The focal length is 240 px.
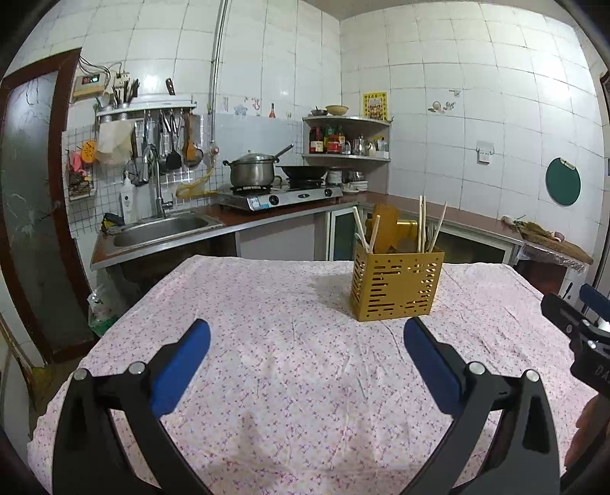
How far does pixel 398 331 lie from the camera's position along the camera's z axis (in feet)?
1.196

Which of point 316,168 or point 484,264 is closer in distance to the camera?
point 484,264

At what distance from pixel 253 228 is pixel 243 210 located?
0.510 ft

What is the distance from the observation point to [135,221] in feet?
3.350

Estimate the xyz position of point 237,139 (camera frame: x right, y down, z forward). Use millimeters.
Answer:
(-455, -741, 1396)

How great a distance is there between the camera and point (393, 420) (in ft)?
0.685

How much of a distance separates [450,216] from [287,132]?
52.33 inches

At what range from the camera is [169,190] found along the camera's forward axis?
44.67 inches

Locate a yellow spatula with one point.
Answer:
(383, 225)

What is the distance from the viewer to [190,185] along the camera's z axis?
1.210 m

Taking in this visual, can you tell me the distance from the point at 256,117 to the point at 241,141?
21.8 cm

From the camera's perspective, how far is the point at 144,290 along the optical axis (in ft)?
2.612

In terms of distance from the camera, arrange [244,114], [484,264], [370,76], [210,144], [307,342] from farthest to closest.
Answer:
1. [370,76]
2. [244,114]
3. [210,144]
4. [484,264]
5. [307,342]

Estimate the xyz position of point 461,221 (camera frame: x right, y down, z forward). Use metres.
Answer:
(0.897, -0.165, 1.135)

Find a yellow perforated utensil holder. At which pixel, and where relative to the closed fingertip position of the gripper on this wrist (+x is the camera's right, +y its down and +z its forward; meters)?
(397, 288), offset (0.157, 0.030, 0.248)

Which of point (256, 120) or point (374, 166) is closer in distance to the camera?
point (256, 120)

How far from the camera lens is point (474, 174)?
135.9 centimetres

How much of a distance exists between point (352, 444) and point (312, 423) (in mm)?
52

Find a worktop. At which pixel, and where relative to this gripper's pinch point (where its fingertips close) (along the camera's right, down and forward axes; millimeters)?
(267, 381), offset (-50, 138, 142)

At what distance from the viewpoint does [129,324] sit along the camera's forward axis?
32.7cm
